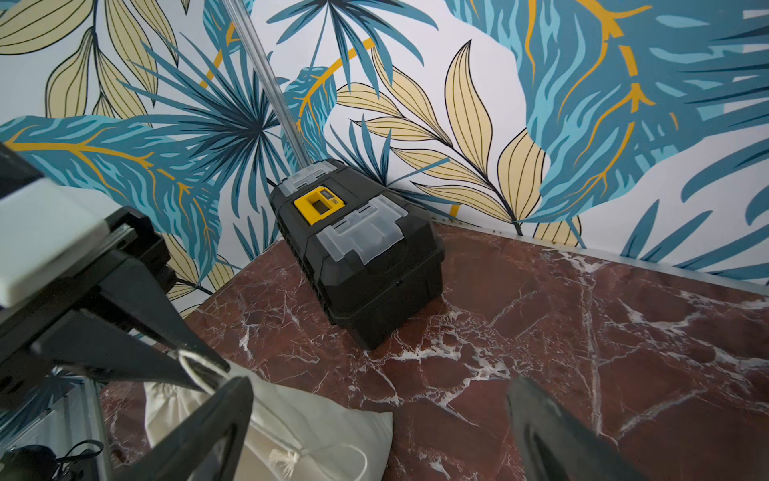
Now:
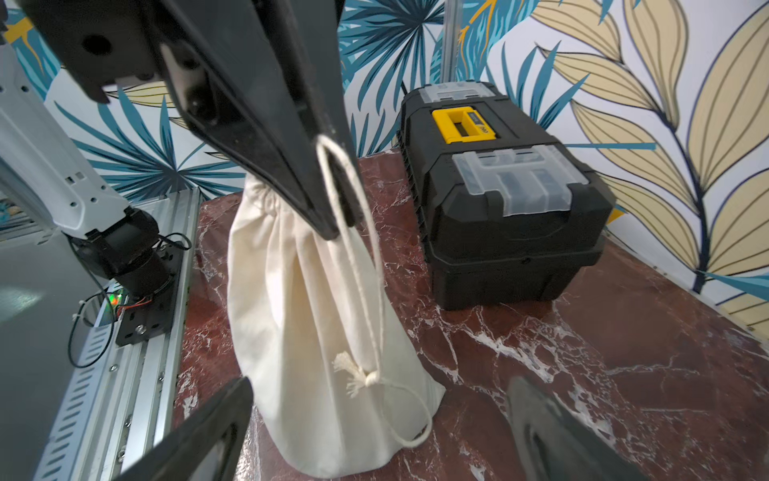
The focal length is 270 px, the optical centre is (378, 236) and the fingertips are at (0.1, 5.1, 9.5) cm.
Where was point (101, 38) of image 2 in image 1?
out of view
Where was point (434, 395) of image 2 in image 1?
[385, 427]
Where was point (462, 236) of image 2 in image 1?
[346, 293]
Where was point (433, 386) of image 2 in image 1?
[380, 421]
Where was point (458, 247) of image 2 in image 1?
[349, 301]
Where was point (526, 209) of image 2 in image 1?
[376, 252]
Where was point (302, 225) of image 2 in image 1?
[195, 391]
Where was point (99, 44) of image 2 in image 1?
out of view
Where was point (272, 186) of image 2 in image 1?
[164, 382]
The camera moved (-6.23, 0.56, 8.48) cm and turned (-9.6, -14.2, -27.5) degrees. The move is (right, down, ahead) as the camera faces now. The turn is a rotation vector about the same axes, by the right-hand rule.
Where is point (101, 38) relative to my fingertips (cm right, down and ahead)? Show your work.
Same point in image 1: out of view, so can't triangulate
Depth ≈ 7.9 cm
Right of the camera ≈ -8.1 cm
Down from the camera ≈ -5.4 cm
Offset = (right, down, depth) - fingertips = (-8.1, -5.4, 7.9) - (0.1, 5.1, 9.5) = (-8.2, -10.5, -1.6) cm
Between the fingers? no
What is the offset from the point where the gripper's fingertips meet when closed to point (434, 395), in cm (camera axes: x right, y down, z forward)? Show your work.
Same point in image 1: (385, 427)
Lens distortion: small, but non-square pixels can throw off triangulation
Depth ≈ 30.8 cm
Right of the camera ≈ 6.5 cm
Down from the camera ≈ 16.9 cm
Offset = (right, down, depth) - fingertips = (6.5, 16.9, 30.8) - (0.1, 5.1, 9.5) = (6.4, 11.8, 21.3) cm
Between the fingers? no
